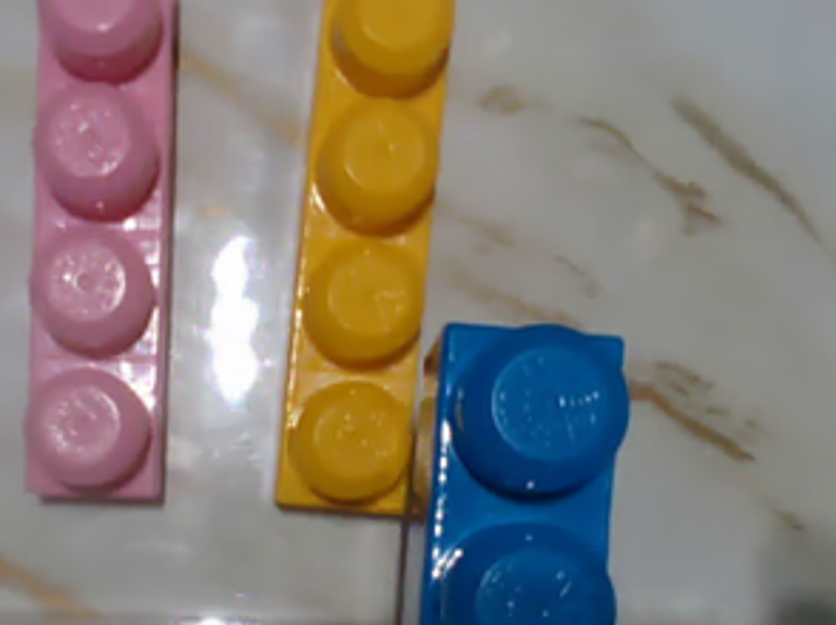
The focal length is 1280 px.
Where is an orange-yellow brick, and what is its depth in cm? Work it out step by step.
Pixel: (388, 12)
Endpoints: (303, 228), (427, 240)
Size in pixels = √((427 − 303)² + (240 − 228)²) = 125 px
True size ≈ 3.0 cm
Distance from the camera = focal length × true size ÷ size in pixels = 1280 × 3.0 ÷ 125 = 30.7 cm
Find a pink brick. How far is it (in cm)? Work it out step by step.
Pixel: (98, 430)
Endpoints: (35, 227), (171, 231)
Size in pixels = √((171 − 35)² + (231 − 227)²) = 136 px
True size ≈ 3.2 cm
Distance from the camera = focal length × true size ÷ size in pixels = 1280 × 3.2 ÷ 136 = 30.1 cm
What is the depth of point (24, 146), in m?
0.324
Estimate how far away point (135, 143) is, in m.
0.288
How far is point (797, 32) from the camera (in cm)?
32.7
